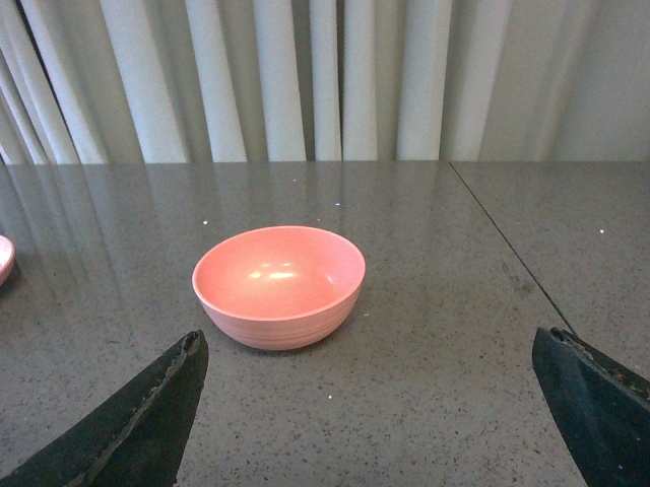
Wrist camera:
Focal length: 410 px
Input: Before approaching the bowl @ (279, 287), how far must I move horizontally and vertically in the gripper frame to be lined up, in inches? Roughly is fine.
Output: left by 2, then down by 6
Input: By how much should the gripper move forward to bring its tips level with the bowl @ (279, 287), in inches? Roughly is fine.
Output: 9
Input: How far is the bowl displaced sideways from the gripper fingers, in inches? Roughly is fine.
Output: left by 2
